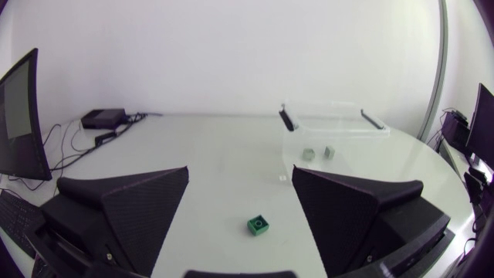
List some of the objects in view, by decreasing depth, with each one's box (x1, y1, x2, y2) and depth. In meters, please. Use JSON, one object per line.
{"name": "black power adapter box", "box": [81, 109, 126, 130], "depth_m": 0.605}
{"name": "green toy block", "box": [303, 148, 315, 161], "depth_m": 0.395}
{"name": "green toy block", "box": [324, 146, 335, 160], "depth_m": 0.393}
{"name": "green toy block", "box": [247, 215, 269, 236], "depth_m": 0.307}

